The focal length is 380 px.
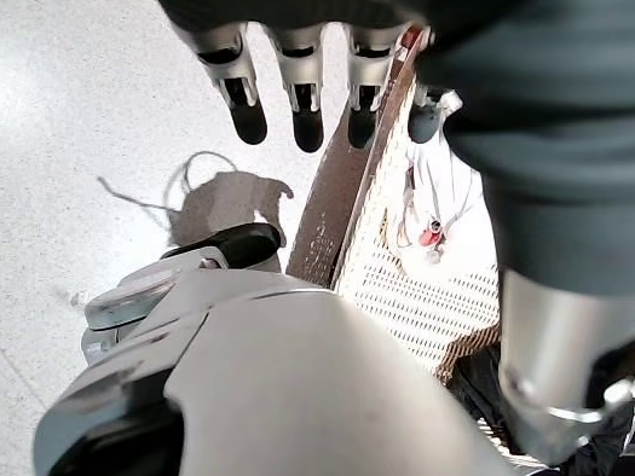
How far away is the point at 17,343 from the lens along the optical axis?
22.12 inches

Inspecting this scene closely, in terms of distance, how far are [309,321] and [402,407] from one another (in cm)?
3.5

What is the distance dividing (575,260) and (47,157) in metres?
0.667

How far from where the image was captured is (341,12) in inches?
2.94

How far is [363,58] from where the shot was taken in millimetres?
142

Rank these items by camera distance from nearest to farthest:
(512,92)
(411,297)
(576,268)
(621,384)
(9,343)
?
(512,92)
(576,268)
(621,384)
(411,297)
(9,343)

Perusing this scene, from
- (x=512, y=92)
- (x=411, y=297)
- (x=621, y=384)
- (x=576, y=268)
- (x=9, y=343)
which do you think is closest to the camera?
(x=512, y=92)

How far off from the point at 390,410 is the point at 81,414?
0.191 feet

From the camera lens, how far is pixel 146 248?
0.594 meters

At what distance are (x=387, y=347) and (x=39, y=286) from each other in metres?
0.643

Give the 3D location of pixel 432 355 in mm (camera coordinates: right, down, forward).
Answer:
(135, 139, 443)

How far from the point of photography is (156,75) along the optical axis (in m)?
0.574

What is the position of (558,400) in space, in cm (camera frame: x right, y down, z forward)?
(6.8, 4.6, 10.7)

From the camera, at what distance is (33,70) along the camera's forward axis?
54.4 centimetres

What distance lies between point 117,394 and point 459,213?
388 millimetres

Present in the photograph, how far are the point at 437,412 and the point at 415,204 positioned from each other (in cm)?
34.6

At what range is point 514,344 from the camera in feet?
0.342

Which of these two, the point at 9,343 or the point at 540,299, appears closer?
the point at 540,299

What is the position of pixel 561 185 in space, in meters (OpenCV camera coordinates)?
(0.041, -0.009, 0.064)

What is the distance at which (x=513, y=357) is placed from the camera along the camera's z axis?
107 millimetres

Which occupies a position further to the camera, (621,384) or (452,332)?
(452,332)

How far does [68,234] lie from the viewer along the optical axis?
0.569 metres

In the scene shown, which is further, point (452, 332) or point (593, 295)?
point (452, 332)
